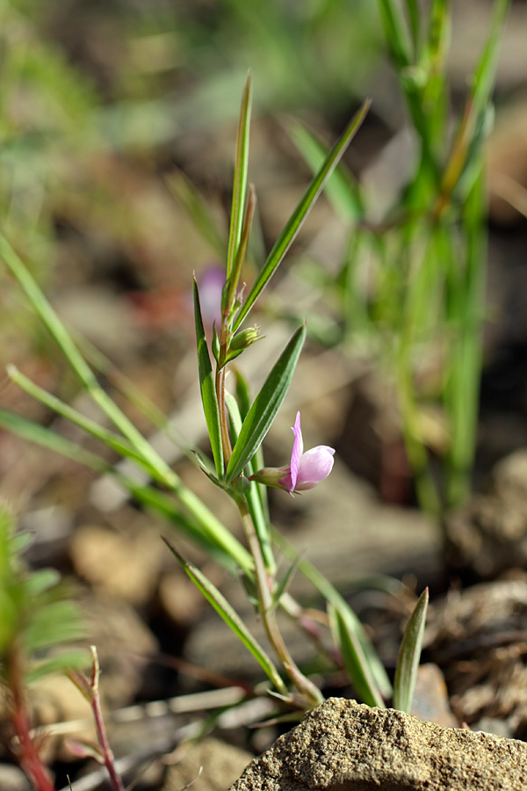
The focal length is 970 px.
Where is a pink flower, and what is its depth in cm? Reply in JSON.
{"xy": [299, 466], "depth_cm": 10.8}
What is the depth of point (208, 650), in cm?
17.4
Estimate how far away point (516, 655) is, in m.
0.137
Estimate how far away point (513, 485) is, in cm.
16.8
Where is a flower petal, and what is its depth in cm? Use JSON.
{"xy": [296, 452], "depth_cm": 10.5}
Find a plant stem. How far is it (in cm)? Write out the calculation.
Location: (270, 613)
Endpoints: (236, 501), (310, 705)
Apparent size = √((310 − 236)² + (705 − 501)²) = 217 px
Physical size ≈ 2.7 cm
Depth = focal length × physical size / apparent size = 970 × 2.7 / 217 = 12.1 cm
